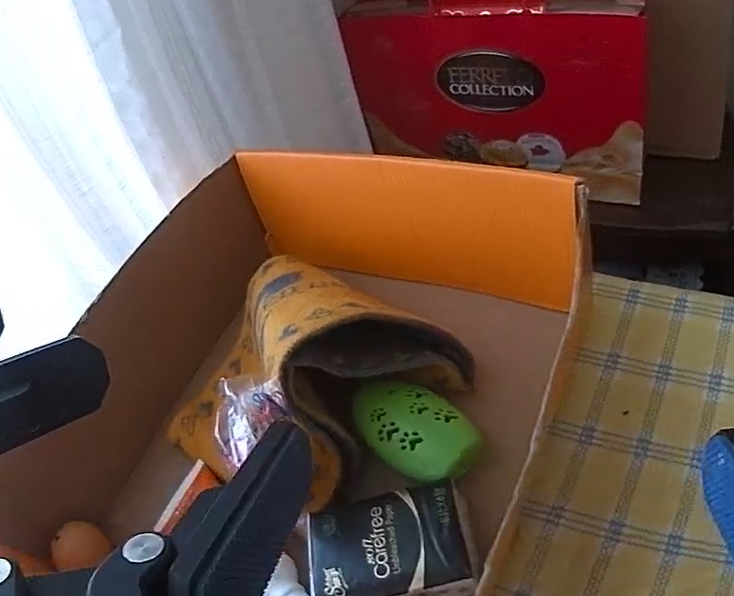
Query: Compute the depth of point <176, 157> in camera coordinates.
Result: 15.2 inches
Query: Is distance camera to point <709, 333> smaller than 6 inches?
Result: No
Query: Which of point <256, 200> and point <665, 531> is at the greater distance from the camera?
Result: Point <256, 200>
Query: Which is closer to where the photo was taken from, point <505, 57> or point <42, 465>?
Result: Point <42, 465>
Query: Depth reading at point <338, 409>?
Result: 12.3 inches
